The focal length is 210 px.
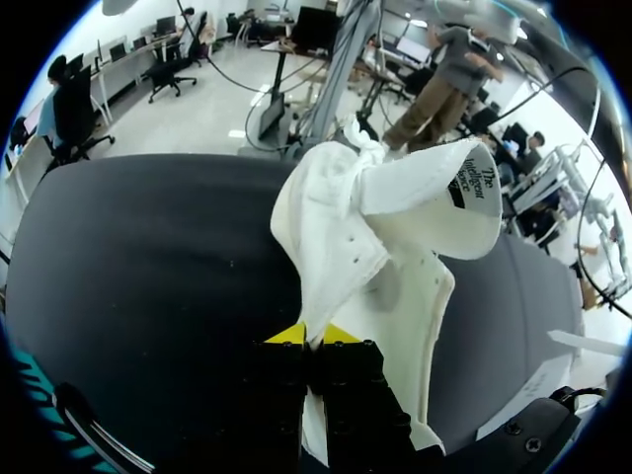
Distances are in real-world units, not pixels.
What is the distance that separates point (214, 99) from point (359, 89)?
2.009 meters

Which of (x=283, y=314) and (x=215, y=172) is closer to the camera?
(x=283, y=314)

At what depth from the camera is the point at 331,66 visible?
2.008ft

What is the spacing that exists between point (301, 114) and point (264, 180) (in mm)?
1756

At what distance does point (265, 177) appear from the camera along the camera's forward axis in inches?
9.74

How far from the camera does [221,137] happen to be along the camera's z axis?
134.9 centimetres

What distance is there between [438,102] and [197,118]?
2043mm

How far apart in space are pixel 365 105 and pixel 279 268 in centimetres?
132.1

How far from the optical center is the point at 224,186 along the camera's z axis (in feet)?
0.744

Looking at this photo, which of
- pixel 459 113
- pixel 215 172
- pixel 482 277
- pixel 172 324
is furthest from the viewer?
pixel 459 113

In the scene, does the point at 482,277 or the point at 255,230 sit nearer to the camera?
the point at 255,230

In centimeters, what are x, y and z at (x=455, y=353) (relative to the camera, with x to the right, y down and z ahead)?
(17.7, 14.0, 19.4)

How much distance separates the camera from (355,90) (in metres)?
2.407

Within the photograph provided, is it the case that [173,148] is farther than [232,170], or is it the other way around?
[173,148]

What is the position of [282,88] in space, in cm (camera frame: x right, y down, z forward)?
(-39.0, -178.3, 191.3)

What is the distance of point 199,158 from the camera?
24.0 cm

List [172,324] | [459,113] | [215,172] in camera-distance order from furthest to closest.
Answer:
[459,113] → [215,172] → [172,324]

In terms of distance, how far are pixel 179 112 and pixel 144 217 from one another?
82.96 inches

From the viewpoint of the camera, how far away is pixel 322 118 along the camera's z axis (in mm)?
838

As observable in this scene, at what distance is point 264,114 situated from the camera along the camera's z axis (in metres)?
0.982

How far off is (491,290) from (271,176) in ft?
1.297

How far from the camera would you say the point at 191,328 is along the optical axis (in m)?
0.149

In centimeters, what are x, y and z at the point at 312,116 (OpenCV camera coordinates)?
(-1.9, -59.4, 85.3)
